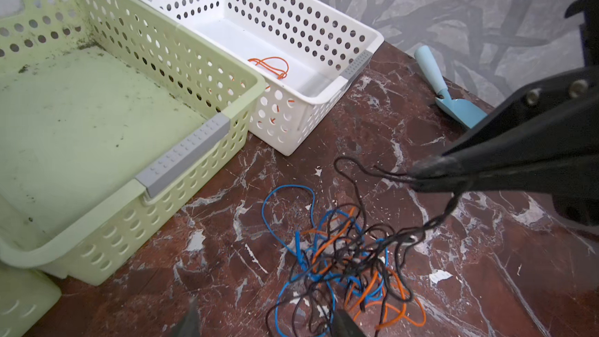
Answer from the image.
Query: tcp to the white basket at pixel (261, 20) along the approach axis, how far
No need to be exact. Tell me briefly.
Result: Close to 419 mm.
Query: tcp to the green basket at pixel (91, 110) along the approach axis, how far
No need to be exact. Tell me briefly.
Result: Close to 212 mm.
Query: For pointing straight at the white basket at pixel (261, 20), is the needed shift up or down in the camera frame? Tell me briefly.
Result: Shift up, then it points at the white basket at pixel (261, 20).
